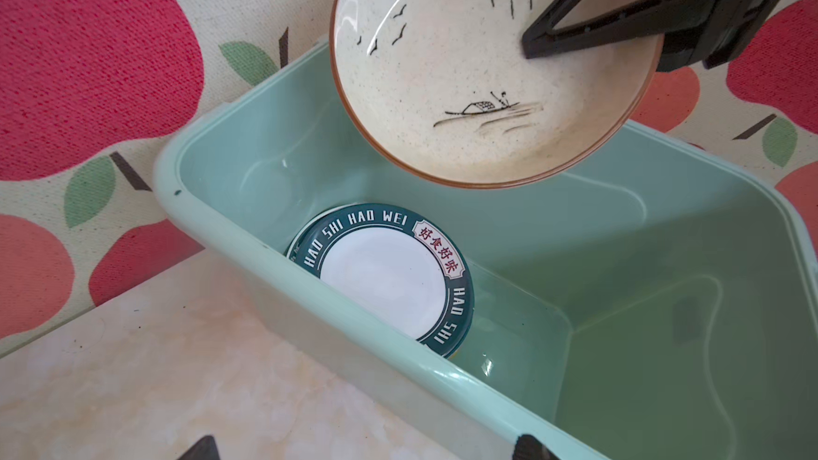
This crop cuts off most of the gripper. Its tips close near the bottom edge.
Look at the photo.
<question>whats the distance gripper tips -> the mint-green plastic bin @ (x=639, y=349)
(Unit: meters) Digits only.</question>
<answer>0.289</answer>
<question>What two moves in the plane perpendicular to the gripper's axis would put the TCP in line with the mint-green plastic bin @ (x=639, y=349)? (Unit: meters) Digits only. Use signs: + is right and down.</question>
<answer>[0.235, 0.087]</answer>
